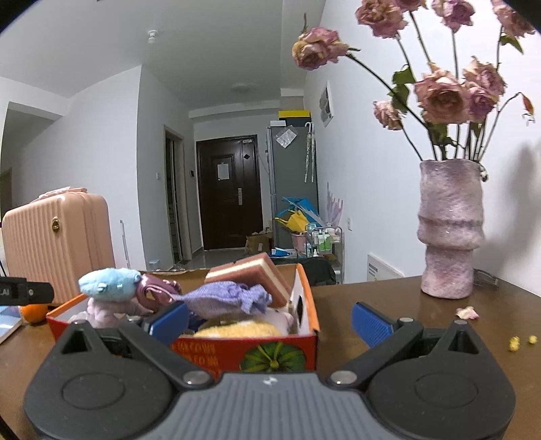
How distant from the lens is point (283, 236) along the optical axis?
2953 millimetres

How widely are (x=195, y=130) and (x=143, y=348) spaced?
4.976 metres

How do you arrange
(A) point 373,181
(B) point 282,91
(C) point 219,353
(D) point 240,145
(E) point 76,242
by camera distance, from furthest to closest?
(D) point 240,145 > (B) point 282,91 > (A) point 373,181 > (E) point 76,242 > (C) point 219,353

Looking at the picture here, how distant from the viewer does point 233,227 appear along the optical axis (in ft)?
15.460

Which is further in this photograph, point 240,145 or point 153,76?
point 240,145

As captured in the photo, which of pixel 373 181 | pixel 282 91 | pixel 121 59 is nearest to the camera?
pixel 373 181

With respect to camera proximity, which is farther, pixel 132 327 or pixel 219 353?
pixel 219 353

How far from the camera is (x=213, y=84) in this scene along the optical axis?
10.324 ft

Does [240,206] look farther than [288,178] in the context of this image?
Yes

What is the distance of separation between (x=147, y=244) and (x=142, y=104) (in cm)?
164.9

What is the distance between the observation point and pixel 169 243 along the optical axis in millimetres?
3289

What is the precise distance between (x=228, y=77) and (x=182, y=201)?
2.044 meters

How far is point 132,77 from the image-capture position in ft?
6.997

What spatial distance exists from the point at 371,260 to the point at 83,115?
11.370 feet

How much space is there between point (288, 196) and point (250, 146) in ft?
6.877

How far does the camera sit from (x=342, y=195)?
6.100ft

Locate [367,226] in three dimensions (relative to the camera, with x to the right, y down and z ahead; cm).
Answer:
(55.5, -10.4, 138.7)

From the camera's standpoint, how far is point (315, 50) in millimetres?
228

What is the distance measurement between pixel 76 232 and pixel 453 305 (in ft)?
2.226

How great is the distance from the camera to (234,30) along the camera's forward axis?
1.849 metres

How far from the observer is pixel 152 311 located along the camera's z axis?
304mm

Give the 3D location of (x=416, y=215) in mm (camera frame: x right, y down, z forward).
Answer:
(544, -109, 832)

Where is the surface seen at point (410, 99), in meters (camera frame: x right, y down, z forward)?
(0.508, -0.528, 0.703)
